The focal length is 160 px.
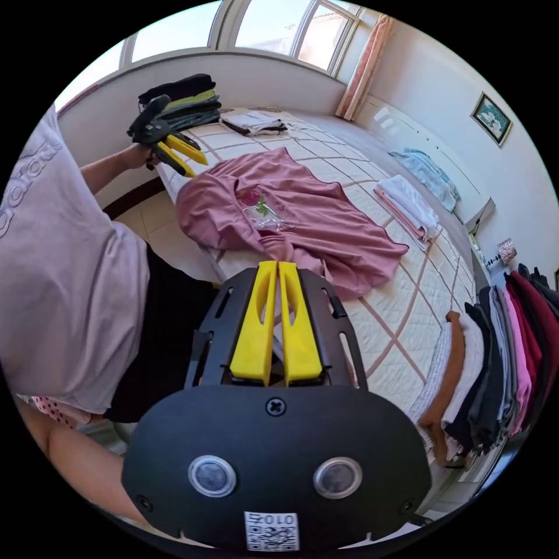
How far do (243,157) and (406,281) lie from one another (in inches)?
30.10

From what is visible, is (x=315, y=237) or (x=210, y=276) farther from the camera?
(x=210, y=276)

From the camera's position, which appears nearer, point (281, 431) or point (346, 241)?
point (281, 431)

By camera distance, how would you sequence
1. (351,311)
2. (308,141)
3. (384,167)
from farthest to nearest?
1. (384,167)
2. (308,141)
3. (351,311)

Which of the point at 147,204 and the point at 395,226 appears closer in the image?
the point at 395,226

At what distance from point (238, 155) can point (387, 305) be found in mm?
781

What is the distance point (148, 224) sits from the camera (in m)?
1.234

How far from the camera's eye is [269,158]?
557 millimetres

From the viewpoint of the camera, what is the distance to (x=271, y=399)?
1.89 inches

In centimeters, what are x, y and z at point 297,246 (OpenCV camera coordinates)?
(4.6, -10.1, 40.9)

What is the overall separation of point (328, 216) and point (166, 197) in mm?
1863

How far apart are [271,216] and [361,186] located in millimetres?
565

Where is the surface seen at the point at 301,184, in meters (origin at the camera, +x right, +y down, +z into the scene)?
(0.077, -0.359, 0.509)

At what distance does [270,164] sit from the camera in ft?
1.758

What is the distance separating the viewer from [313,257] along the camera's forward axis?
0.407m

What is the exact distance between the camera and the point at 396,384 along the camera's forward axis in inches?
12.33

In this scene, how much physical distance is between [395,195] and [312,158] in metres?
0.441

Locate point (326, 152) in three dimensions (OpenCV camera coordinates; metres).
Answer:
(0.274, -0.789, 0.750)

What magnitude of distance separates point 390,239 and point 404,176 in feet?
4.083

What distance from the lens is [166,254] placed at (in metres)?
1.157

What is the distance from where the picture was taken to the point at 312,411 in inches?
1.74

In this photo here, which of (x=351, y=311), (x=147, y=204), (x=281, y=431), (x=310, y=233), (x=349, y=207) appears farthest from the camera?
(x=147, y=204)

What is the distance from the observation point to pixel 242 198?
17.45 inches
